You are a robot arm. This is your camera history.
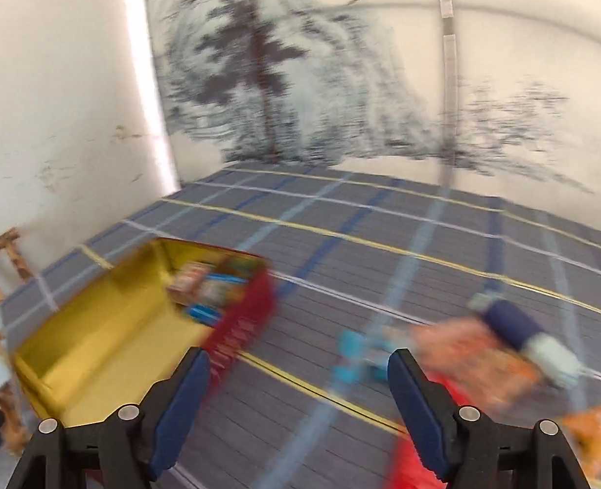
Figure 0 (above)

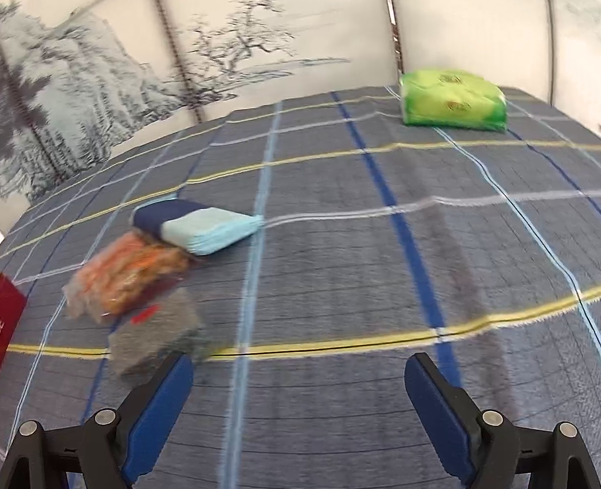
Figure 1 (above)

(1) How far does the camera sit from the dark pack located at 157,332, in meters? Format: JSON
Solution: {"result_m": 0.144}
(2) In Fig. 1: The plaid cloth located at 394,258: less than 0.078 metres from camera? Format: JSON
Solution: {"result": false}
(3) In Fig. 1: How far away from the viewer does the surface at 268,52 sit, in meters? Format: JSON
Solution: {"result_m": 0.582}
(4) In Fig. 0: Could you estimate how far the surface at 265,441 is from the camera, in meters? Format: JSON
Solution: {"result_m": 0.174}
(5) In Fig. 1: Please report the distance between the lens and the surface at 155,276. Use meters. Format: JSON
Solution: {"result_m": 0.196}
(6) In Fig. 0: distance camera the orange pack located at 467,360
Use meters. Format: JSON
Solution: {"result_m": 0.188}
